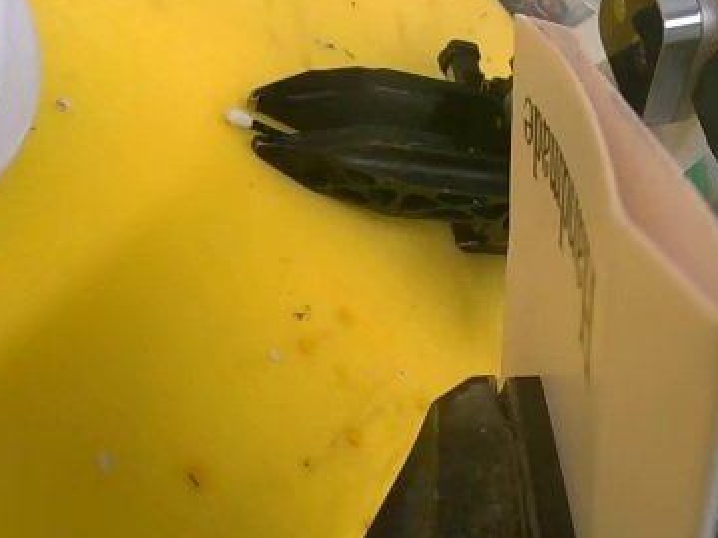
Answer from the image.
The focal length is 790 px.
- distance from camera to the surface at (200, 441): 6.4 inches
- the surface at (306, 126) vs the surface at (467, 511) nearer camera: The surface at (467, 511)
- 3D distance between the surface at (316, 248) and the surface at (467, 511): 6.3 inches
- spatial distance the surface at (395, 198) to the surface at (200, 441): 3.8 inches
- lens-to-surface at (192, 176) distance: 8.0 inches
- camera range to the surface at (395, 198): 9.0 inches
- Euclidean distance the surface at (192, 176) to the surface at (228, 104): 1.3 inches
